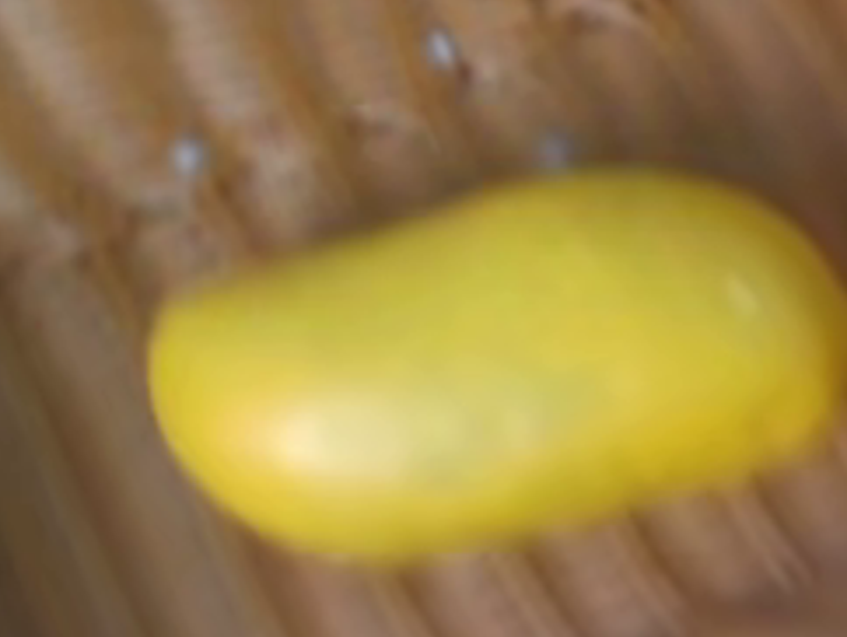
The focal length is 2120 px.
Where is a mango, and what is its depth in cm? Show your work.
Location: (509, 358)
Edge pixels: (181, 458), (836, 276)
Size in pixels = √((836 - 181)² + (458 - 276)²) = 680 px
Actual size ≈ 12.6 cm
Distance from the camera = focal length · actual size / size in pixels = 2120 · 12.6 / 680 = 39.3 cm
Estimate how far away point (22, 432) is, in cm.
42.2
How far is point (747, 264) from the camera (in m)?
0.386
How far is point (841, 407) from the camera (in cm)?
42.2
